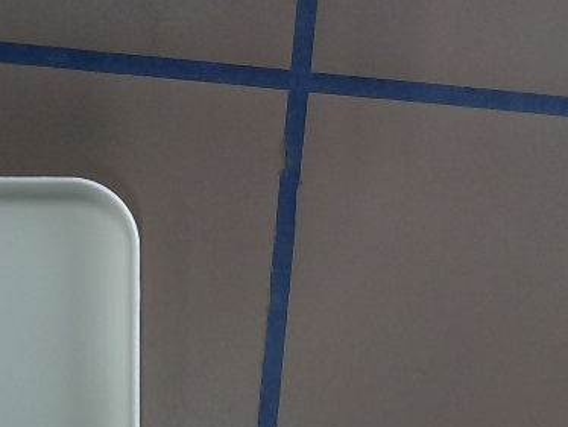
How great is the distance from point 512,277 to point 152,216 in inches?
7.35

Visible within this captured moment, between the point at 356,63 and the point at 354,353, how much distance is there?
0.147 meters

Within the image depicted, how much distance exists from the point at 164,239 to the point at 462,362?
0.165 metres

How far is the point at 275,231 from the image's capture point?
1.160ft

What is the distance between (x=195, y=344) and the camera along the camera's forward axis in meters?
0.351

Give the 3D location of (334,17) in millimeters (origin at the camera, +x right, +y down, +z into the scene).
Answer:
(25, -98, 353)

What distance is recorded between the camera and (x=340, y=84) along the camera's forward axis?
355 millimetres

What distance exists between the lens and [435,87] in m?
0.361

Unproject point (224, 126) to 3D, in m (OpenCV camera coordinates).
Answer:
(-0.030, -0.043, 0.348)

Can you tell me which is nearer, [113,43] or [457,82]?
[113,43]

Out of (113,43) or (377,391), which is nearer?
(113,43)

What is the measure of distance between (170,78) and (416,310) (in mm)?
171

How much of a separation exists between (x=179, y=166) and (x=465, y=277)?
0.156 meters

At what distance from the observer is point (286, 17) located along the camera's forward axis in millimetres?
350

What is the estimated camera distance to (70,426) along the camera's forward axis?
342 mm

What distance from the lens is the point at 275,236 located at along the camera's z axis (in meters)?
0.354

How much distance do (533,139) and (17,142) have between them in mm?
260

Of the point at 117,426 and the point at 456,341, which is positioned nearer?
the point at 117,426

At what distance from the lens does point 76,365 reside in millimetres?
341

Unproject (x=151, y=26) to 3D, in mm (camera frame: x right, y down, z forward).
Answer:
(-65, -92, 342)

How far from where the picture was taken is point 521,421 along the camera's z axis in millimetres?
375
